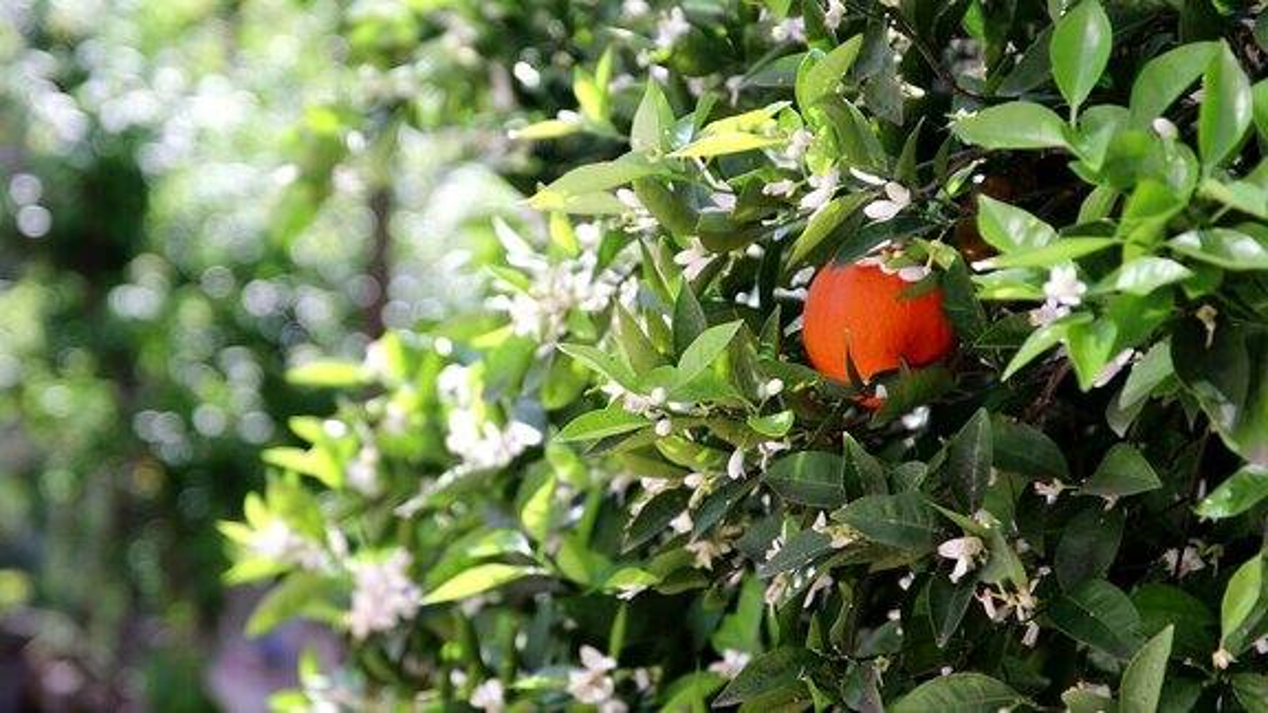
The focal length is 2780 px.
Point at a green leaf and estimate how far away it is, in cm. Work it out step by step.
Position in the image: (1051, 254)
Edge pixels: (989, 265), (1117, 240)
Span in pixels = √((1117 - 989)² + (265 - 240)²) = 130 px
Actual span ≈ 5.6 cm
Depth = focal length × actual span / span in pixels = 2780 × 5.6 / 130 = 119.8 cm
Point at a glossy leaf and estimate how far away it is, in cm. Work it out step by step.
Position in the image: (1013, 128)
Edge pixels: (952, 128), (1064, 126)
Span in pixels = √((1064 - 952)² + (128 - 126)²) = 112 px
Actual span ≈ 5.1 cm
Depth = focal length × actual span / span in pixels = 2780 × 5.1 / 112 = 126.6 cm
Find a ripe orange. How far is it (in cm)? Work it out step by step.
Position in the image: (870, 324)
Edge pixels: (804, 313), (954, 335)
Span in pixels = √((954 - 804)² + (335 - 313)²) = 152 px
Actual span ≈ 7.8 cm
Depth = focal length × actual span / span in pixels = 2780 × 7.8 / 152 = 142.7 cm
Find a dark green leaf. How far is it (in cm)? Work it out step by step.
Position in the image: (1222, 108)
Edge pixels: (1216, 163), (1229, 49)
Span in pixels = √((1229 - 1216)² + (163 - 49)²) = 115 px
Actual span ≈ 5.0 cm
Depth = focal length × actual span / span in pixels = 2780 × 5.0 / 115 = 120.9 cm
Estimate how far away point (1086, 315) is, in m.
1.200
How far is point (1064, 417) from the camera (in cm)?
159.0
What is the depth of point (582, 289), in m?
1.673
